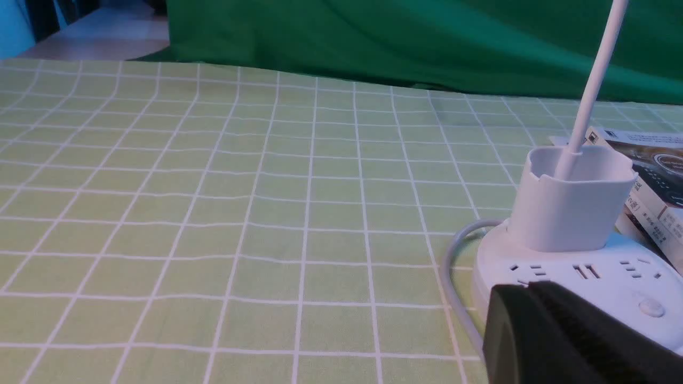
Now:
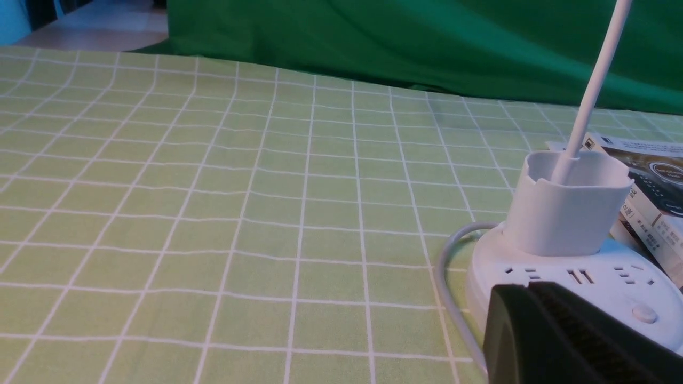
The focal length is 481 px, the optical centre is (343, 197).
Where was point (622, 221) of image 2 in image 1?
[628, 214]
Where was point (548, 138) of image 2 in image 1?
[552, 133]
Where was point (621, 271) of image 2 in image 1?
[627, 265]
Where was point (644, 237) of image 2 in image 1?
[651, 230]
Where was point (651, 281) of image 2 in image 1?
[658, 275]
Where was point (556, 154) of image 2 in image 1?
[558, 150]
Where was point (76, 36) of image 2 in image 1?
[79, 46]
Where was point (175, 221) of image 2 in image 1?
[180, 227]
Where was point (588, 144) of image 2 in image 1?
[592, 138]
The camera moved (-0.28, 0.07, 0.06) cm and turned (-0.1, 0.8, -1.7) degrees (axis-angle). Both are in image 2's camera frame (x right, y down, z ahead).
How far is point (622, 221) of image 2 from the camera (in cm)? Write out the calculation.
In image 1: (628, 214)
Lens distortion: small
Without the rotation = (628, 214) rotated by (0.1, -0.8, 1.7) degrees = (618, 221)
Shift in x = 618 - 622 = -4 px, too small to triangulate
Depth by eye ≈ 38.7 cm
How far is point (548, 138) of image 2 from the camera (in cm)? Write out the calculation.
In image 1: (552, 133)
Lens distortion: small
Without the rotation = (552, 133) rotated by (0.1, -0.8, 1.7) degrees = (546, 139)
Shift in x = 546 - 548 = -2 px, too small to triangulate
Depth by eye ≈ 52.2 cm
